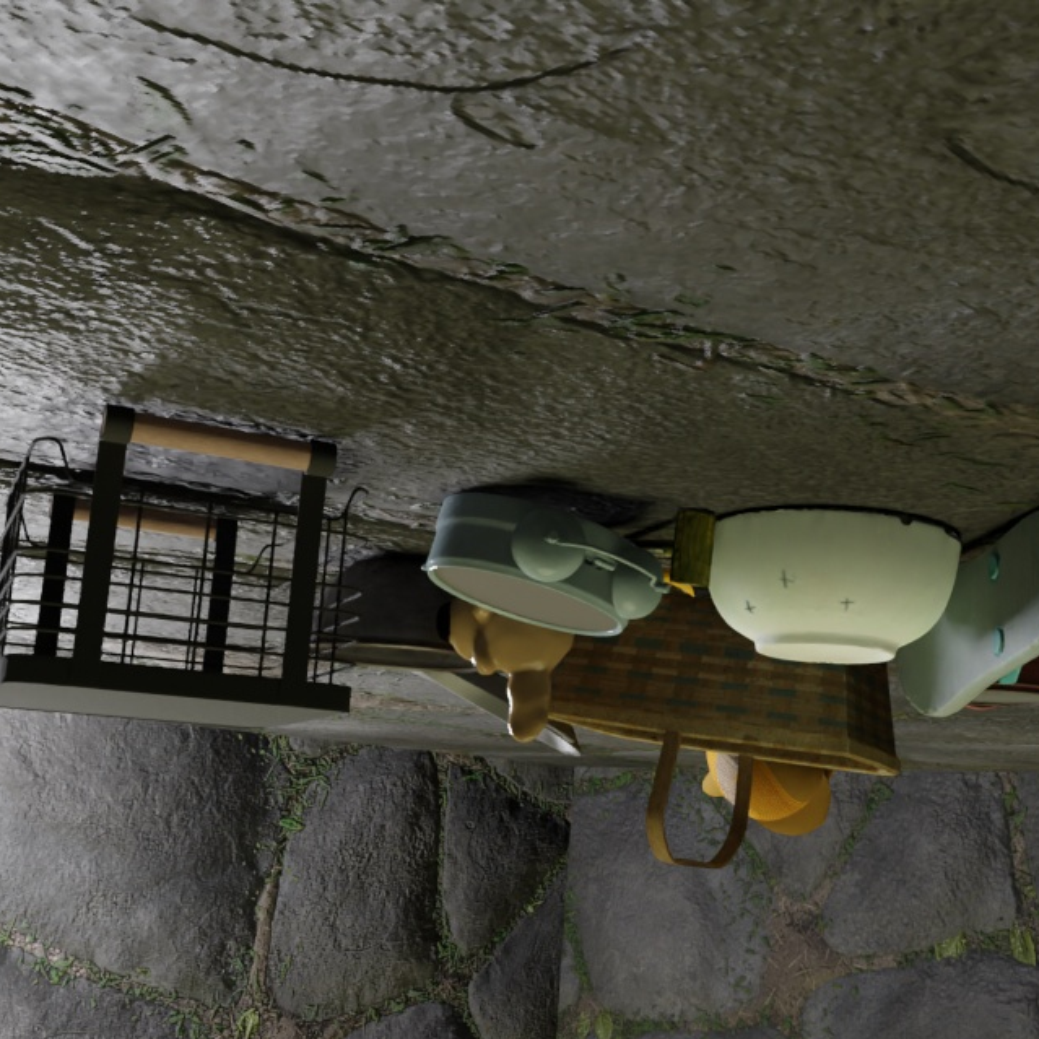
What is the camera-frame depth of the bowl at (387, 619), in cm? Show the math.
Edge pixels: (345, 569), (472, 670)
Actual size parallel to the image plane ≈ 11.7 cm
Apparent size = √((472 − 345)² + (670 − 569)²) = 162 px
Focal length ≈ 1490 px
Distance = focal length × actual size / apparent size = 1490 × 11.7 / 162 = 107.6 cm
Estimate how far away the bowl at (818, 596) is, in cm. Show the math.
Edge pixels: (708, 574), (951, 596)
Actual size parallel to the image plane ≈ 14.3 cm
Apparent size = √((951 − 708)² + (596 − 574)²) = 244 px
Distance = focal length × actual size / apparent size = 1490 × 14.3 / 244 = 87.3 cm
